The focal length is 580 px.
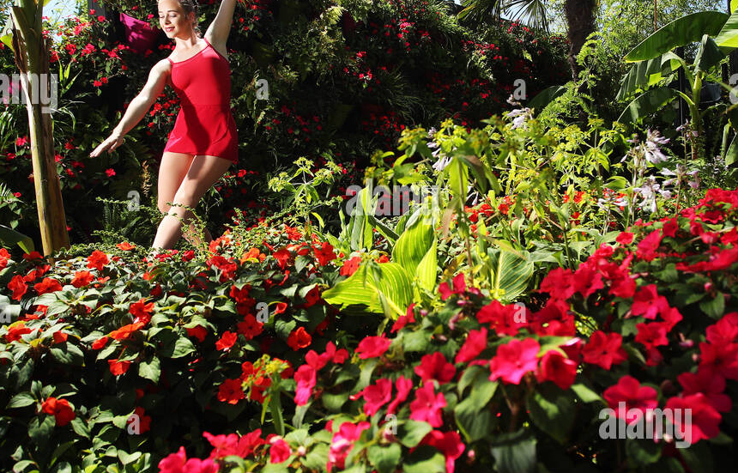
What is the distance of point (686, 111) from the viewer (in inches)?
351

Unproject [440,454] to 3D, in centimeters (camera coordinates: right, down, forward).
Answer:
(12, 37, 97)

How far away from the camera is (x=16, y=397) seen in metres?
1.57

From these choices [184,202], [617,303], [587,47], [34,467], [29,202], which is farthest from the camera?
[587,47]

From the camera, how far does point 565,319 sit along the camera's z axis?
3.74 ft

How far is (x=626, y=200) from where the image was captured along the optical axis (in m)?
2.02

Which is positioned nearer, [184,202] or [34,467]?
[34,467]

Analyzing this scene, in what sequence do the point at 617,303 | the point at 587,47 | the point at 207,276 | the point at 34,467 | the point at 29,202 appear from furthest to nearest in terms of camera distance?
1. the point at 587,47
2. the point at 29,202
3. the point at 207,276
4. the point at 34,467
5. the point at 617,303

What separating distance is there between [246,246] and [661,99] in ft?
11.9

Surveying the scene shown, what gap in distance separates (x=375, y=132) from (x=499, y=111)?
224cm

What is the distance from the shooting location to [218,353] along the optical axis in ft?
6.04

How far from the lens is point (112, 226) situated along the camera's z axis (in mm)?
5117

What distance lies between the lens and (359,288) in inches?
69.8

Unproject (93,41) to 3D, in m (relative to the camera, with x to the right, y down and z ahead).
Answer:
(-2.65, -1.88, 5.69)

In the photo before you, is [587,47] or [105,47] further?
[587,47]

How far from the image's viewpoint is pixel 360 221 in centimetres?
253

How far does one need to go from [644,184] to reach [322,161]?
4817mm

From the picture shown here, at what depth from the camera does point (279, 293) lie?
1.88 metres

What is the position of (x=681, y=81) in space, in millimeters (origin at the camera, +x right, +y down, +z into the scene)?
(3258, -1605, 5885)

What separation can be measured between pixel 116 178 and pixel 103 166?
16 centimetres

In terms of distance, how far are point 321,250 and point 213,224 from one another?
4.00m

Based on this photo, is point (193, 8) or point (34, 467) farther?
point (193, 8)

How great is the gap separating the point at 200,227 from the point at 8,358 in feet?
5.37
